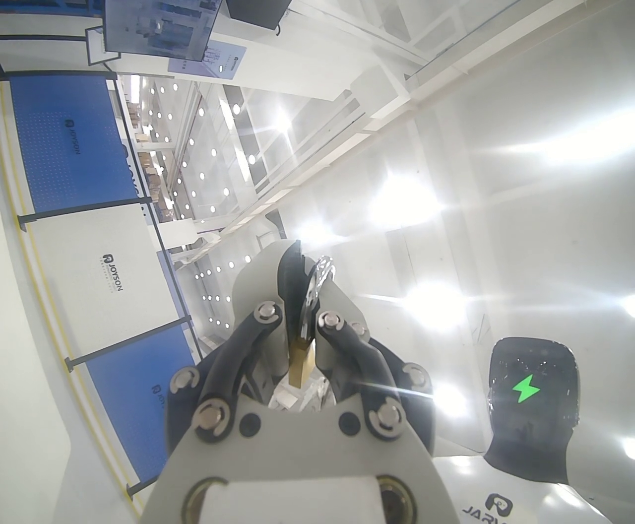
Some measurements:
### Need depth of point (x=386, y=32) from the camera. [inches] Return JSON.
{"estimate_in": 138.0}

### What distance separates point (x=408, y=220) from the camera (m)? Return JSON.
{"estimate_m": 4.209}

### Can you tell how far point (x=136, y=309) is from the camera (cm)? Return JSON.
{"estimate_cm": 237.7}

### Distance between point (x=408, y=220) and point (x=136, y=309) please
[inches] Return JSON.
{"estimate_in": 164.6}

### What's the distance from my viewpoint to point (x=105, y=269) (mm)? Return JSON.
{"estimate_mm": 2249}

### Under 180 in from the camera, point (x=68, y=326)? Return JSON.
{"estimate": true}

